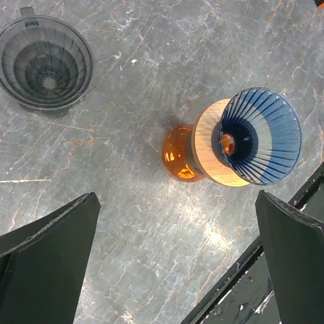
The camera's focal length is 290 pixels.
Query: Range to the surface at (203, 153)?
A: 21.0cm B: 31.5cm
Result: B
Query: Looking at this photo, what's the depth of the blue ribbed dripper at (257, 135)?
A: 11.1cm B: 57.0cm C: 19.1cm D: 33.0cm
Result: D
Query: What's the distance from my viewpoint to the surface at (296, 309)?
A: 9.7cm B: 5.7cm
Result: A
